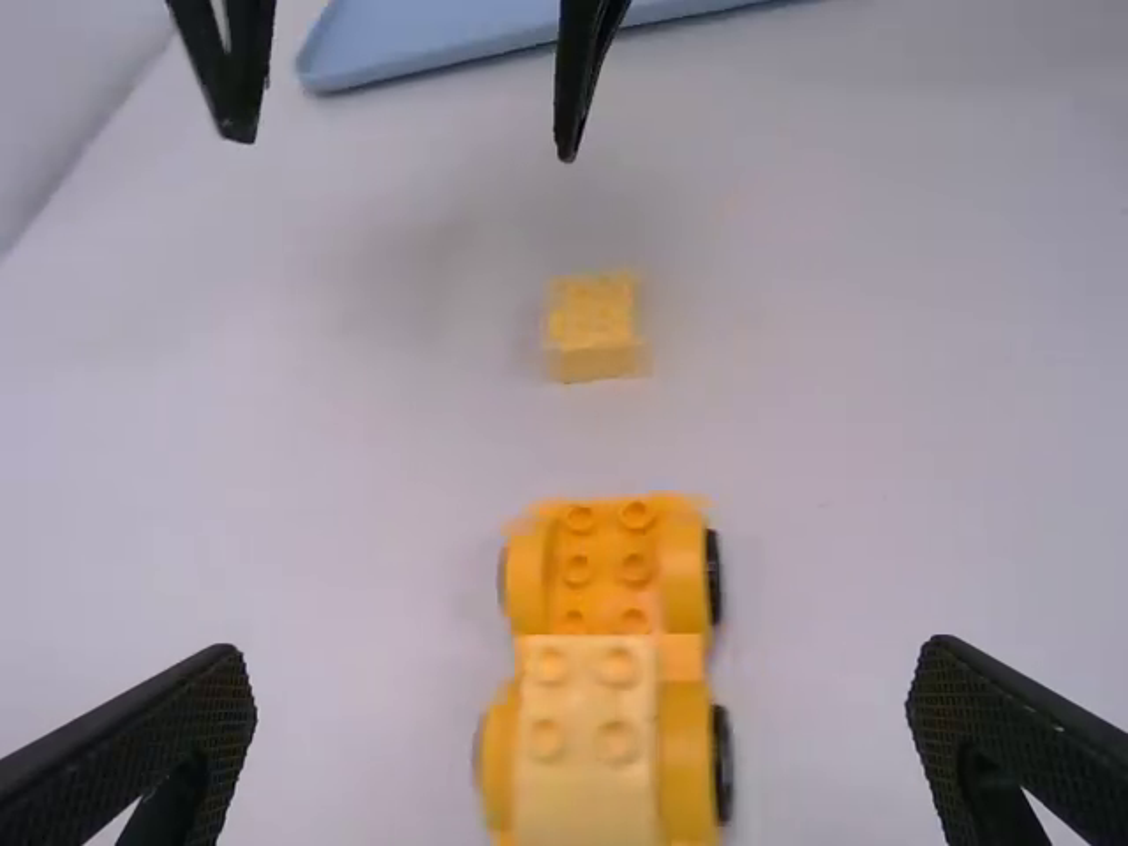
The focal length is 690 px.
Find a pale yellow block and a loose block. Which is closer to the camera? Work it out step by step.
Pale yellow block: pixel (584, 749), depth ≈ 15.1 cm
Loose block: pixel (596, 328), depth ≈ 24.8 cm
Comparison: 15.1 < 24.8
Answer: pale yellow block
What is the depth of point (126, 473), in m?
0.29
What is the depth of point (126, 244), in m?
0.40
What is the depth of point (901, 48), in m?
0.33
